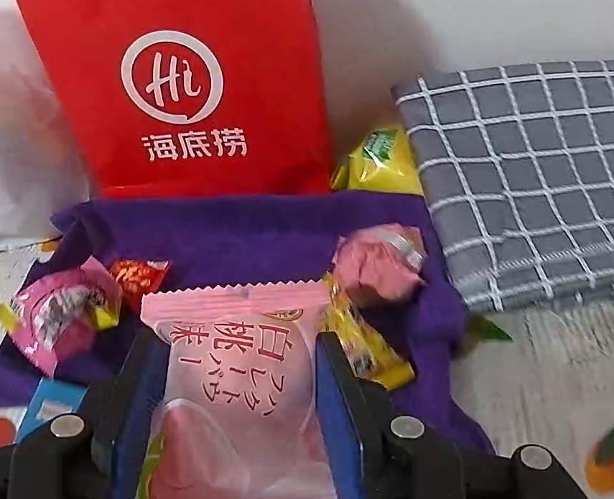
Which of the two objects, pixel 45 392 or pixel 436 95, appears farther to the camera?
pixel 436 95

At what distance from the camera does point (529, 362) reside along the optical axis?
28.5cm

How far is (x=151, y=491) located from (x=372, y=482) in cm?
5.3

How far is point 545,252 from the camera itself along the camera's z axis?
31.0 cm

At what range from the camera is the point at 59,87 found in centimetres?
31.6

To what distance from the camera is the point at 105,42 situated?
287 mm

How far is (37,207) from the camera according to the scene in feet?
1.265

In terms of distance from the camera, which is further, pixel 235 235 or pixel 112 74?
pixel 235 235

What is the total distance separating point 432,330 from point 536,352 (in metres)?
0.092

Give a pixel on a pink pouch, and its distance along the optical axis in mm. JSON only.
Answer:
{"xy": [243, 411], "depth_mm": 105}

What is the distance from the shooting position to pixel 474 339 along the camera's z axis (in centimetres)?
30.2

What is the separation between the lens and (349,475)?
79 mm

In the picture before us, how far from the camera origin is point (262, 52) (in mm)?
298

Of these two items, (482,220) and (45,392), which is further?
(482,220)

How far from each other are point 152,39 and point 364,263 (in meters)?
0.223

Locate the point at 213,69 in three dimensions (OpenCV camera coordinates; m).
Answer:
(-0.067, -0.135, 0.307)

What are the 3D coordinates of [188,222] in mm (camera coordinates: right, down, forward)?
(-109, -24, 399)

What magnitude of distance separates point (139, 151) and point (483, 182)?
0.981ft
